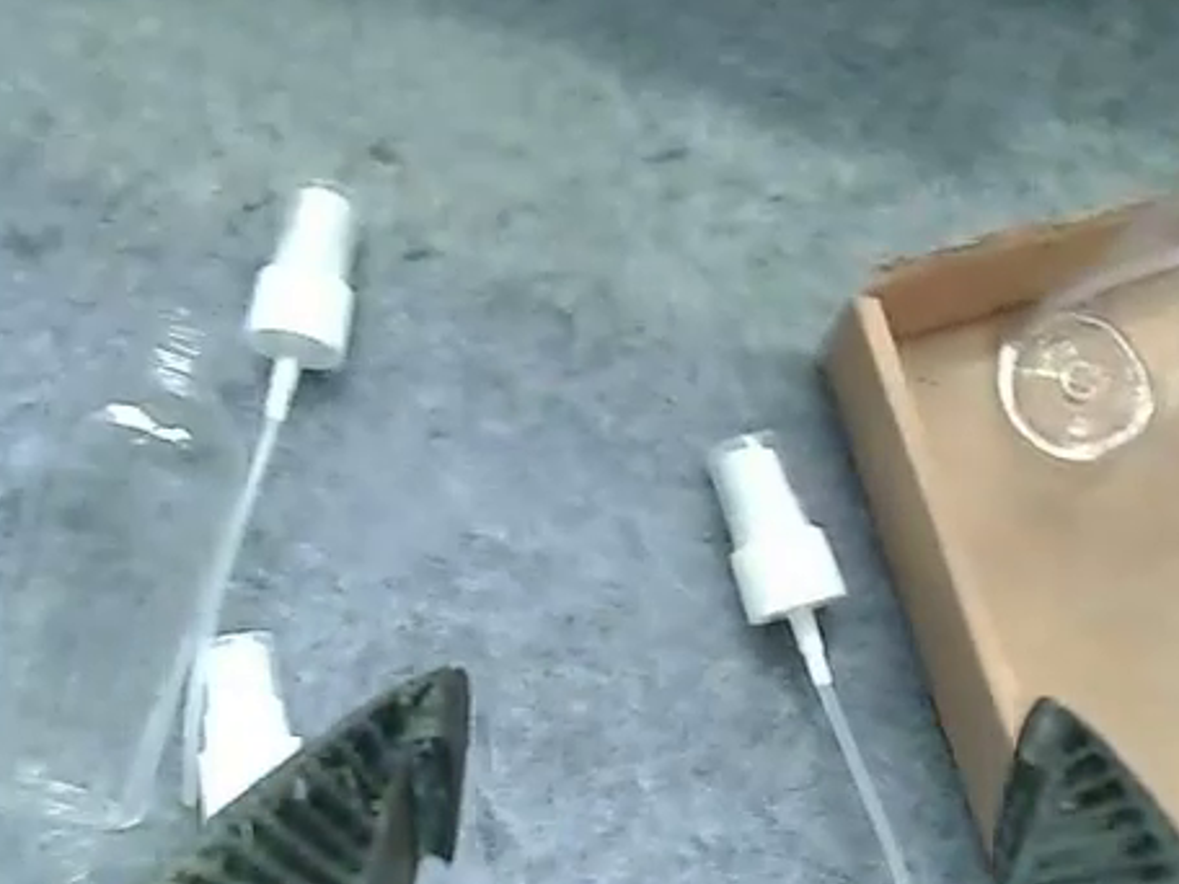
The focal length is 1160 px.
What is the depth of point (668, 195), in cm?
29.3
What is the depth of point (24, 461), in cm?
27.6
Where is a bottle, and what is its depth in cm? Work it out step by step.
Pixel: (58, 732)
Opposite edges: (32, 809), (187, 316)
Apparent size = √((187 − 32)² + (809 − 316)²) = 517 px
Physical size ≈ 11.9 cm
Depth = focal length × physical size / apparent size = 1160 × 11.9 / 517 = 26.7 cm
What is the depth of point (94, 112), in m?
0.291
